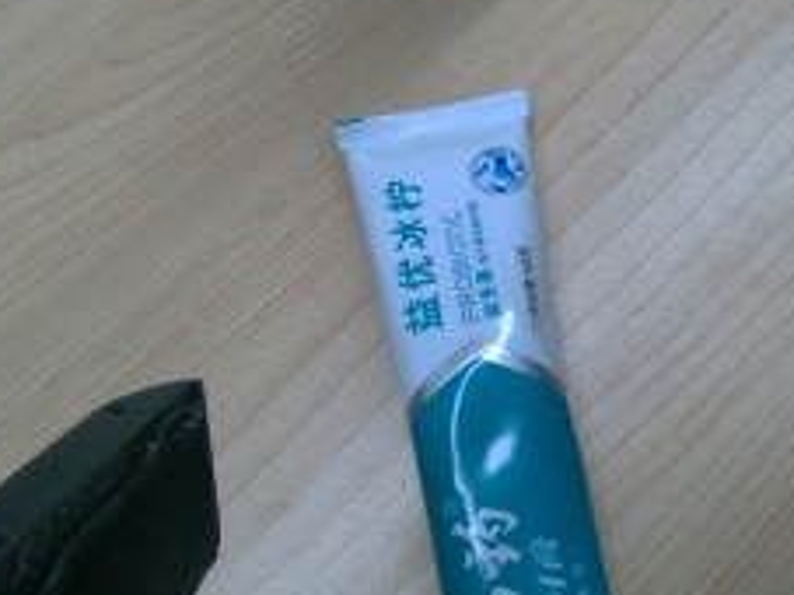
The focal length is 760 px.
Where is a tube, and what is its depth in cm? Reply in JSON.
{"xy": [438, 159], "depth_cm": 17.5}
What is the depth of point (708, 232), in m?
0.17
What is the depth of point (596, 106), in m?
0.18
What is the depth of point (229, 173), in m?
0.19
